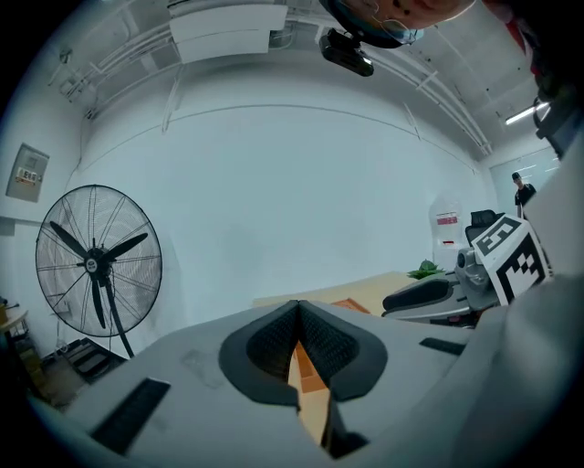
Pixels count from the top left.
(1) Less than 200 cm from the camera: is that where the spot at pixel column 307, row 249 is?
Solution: Yes.
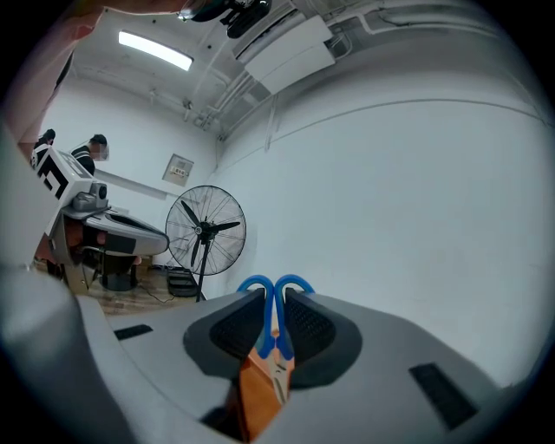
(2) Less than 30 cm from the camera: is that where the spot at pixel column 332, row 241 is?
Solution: No.
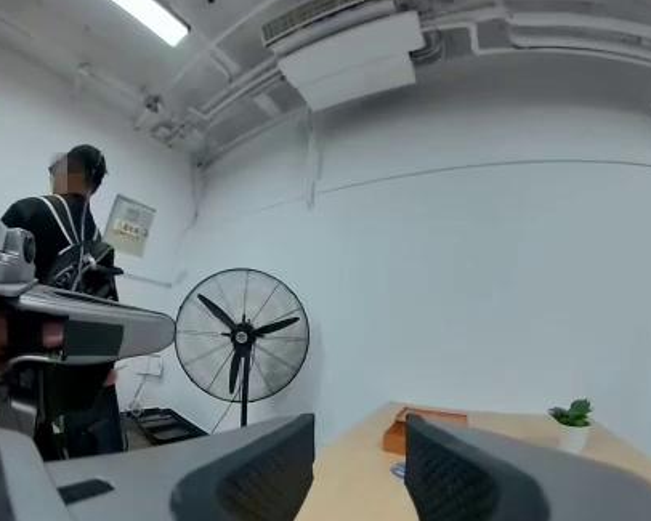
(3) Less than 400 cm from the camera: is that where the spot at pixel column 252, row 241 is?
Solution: Yes.
